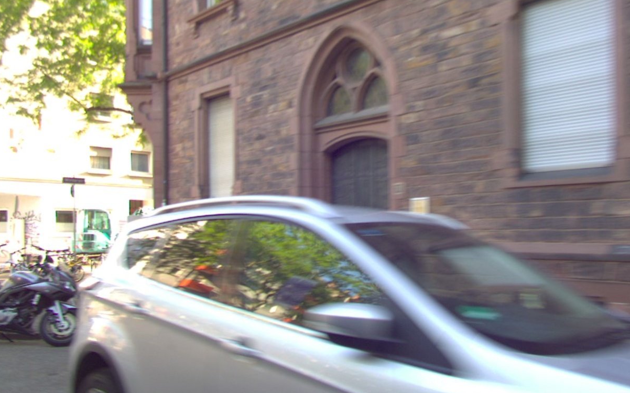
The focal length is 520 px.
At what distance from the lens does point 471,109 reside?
633 centimetres

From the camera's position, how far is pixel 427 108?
6774 mm

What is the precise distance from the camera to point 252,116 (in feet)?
30.7

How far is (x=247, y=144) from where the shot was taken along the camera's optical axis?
30.9ft

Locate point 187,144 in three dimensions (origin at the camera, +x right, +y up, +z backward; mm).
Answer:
(-2536, 1004, -10774)

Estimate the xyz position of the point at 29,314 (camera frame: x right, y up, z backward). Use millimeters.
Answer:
(-4026, -1635, -7606)

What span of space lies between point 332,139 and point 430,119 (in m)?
2.05

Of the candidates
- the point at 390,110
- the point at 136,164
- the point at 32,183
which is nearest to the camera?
the point at 390,110

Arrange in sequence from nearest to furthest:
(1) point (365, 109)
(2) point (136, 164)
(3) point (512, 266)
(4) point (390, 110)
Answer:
(3) point (512, 266) → (4) point (390, 110) → (1) point (365, 109) → (2) point (136, 164)

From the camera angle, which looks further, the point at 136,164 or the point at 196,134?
the point at 136,164

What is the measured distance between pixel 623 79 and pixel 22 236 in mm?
26866

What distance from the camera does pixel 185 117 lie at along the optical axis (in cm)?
1085

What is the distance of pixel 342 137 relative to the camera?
27.0 feet

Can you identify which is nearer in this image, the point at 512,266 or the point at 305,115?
the point at 512,266

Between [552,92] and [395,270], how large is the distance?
142 inches

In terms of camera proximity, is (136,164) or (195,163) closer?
(195,163)

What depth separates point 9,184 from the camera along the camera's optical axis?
25206 millimetres

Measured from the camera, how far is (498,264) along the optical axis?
265 cm

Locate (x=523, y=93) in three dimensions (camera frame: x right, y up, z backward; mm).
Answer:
(2449, 1170, -6025)

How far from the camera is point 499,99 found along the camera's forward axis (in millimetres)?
6089

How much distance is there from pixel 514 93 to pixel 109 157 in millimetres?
25881

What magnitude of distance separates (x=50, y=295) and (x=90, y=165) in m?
21.9

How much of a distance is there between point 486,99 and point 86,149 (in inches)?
995
